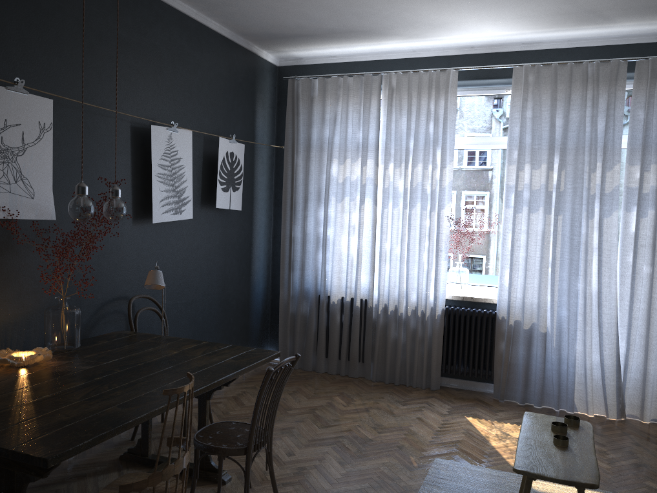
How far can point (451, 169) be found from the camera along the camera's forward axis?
4935mm

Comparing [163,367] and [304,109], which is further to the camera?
[304,109]

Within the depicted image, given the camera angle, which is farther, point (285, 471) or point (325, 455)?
point (325, 455)

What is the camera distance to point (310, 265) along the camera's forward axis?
5.47 metres

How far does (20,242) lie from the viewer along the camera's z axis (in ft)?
9.45

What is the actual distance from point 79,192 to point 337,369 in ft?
11.2

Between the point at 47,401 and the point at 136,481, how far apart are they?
1.80 ft

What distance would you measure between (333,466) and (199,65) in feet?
10.2

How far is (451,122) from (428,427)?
2.52 meters

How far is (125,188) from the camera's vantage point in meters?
3.78

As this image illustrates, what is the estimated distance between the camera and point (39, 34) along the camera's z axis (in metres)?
3.11

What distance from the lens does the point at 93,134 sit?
3.50 metres

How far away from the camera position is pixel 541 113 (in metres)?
4.63

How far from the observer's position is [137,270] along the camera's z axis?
3.93m

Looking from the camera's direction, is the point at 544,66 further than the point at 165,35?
Yes

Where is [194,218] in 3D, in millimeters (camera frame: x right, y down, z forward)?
(-1058, -218, 4518)

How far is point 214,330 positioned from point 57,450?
10.1 ft

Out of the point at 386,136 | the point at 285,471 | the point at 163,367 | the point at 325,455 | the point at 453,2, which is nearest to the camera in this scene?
the point at 163,367

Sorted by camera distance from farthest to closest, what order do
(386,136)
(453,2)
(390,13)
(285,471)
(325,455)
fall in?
(386,136), (390,13), (453,2), (325,455), (285,471)

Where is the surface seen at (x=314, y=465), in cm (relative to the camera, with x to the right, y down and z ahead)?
(-8, 132, 342)

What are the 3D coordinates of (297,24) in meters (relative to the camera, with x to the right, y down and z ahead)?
(-0.25, -1.76, 4.56)

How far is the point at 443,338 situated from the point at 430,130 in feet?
6.05

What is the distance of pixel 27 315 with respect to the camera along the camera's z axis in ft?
10.2
